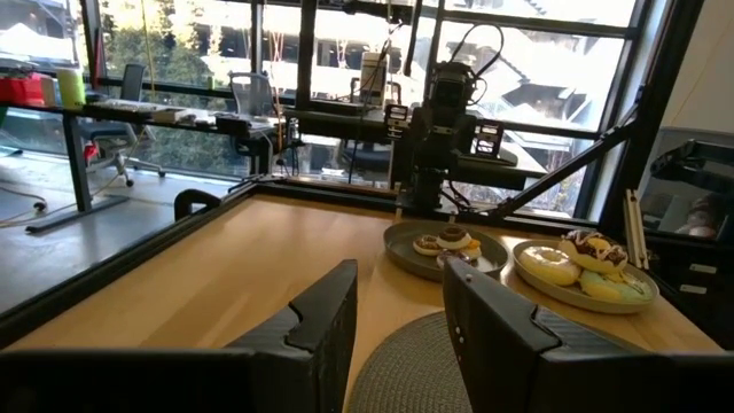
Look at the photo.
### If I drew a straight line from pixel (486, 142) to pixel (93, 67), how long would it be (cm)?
377.0 centimeters

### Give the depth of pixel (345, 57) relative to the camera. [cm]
Roughly 271.7 centimeters.

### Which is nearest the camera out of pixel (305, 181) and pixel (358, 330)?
Pixel (358, 330), I think.

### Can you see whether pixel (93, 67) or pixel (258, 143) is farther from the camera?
pixel (93, 67)

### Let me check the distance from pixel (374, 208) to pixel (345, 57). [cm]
I'd say 222.8 centimeters.

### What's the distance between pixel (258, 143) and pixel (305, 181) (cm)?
Looks like 178.6 centimeters.

